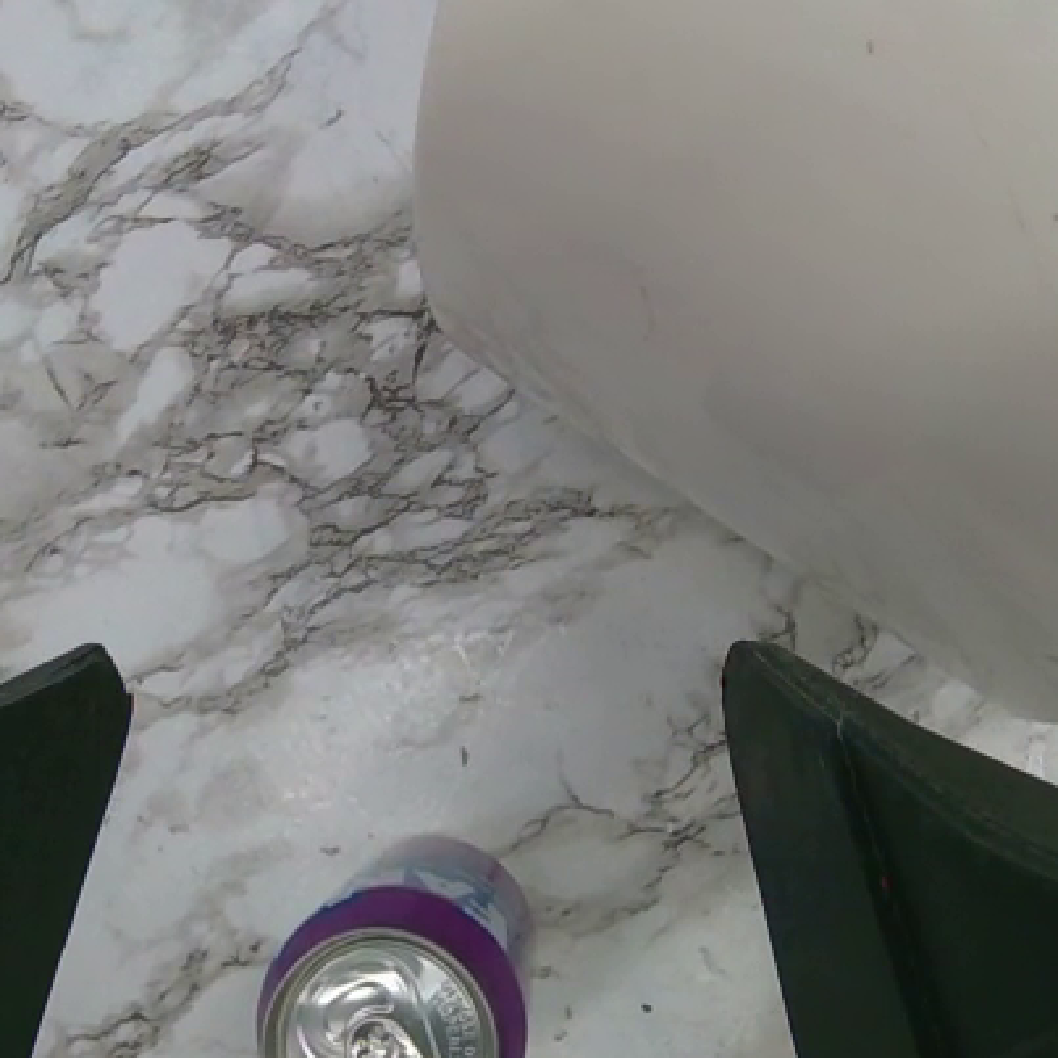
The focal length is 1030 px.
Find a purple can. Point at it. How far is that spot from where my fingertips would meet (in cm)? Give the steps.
Where the fingertips would meet: pixel (421, 667), depth ≈ 14.9 cm
Purple can: pixel (395, 996), depth ≈ 23.3 cm
Ahead = object depth − fingertip depth = 23.3 − 14.9 = 8.4 cm
Right of the fingertips ≈ -1.0 cm
Down from the fingertips ≈ 8.5 cm
Distance = √(ahead² + right² + down²) = √(8.4² + (-1.0)² + 8.5²) = 12.0 cm
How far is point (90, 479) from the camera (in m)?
0.38
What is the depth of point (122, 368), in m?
0.38
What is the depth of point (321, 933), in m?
0.24
